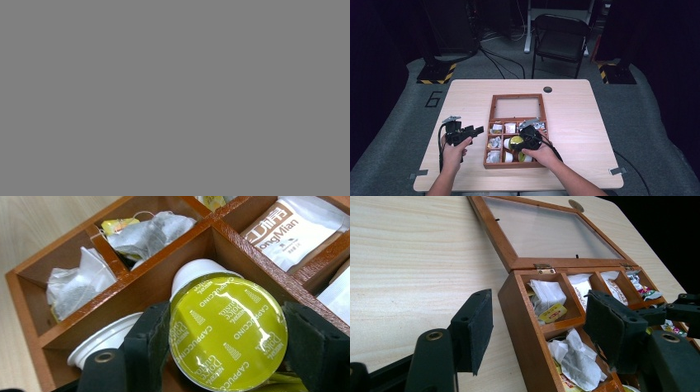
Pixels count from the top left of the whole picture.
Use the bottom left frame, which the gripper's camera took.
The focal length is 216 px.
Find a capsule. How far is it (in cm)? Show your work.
Location: (227, 334)
Opposite edges: (170, 326), (286, 326)
Apparent span = 286 − 170 = 116 px
Real span ≈ 4.6 cm
Depth = focal length × real span / apparent span = 216 × 4.6 / 116 = 8.6 cm
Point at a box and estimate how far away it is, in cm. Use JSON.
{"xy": [245, 246], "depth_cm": 11.9}
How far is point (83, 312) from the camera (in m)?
0.12
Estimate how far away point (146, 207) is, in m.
0.16
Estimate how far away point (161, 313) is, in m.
0.08
